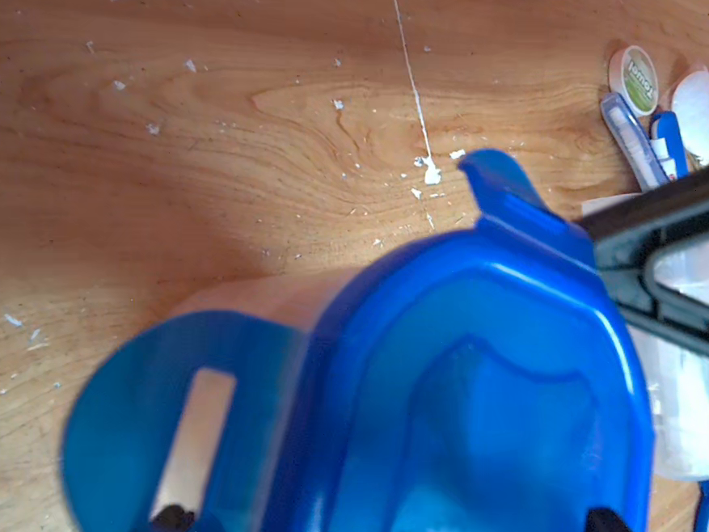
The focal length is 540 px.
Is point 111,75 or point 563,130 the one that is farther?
point 563,130

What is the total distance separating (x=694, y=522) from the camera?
0.372 metres

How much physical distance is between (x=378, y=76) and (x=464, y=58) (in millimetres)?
59

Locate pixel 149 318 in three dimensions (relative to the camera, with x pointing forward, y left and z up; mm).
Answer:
(201, 72, -16)

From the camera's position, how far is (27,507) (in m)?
0.182

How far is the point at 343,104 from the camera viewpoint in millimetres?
244

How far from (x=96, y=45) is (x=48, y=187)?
0.164ft

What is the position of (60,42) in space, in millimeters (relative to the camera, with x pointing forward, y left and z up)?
(189, 99, 72)

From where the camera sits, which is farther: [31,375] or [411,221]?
[411,221]

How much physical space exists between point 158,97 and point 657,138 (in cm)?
32.3

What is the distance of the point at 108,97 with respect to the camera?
196mm

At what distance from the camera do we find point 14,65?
7.19 inches

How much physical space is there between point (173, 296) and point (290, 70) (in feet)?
0.329

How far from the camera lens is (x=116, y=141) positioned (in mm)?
197

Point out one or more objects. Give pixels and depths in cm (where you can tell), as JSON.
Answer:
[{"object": "blue clip lid", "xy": [453, 430]}, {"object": "blue toothbrush", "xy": [635, 136], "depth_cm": 33.4}]

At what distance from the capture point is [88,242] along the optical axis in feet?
0.630

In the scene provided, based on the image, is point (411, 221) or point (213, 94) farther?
point (411, 221)

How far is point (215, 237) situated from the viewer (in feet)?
0.700
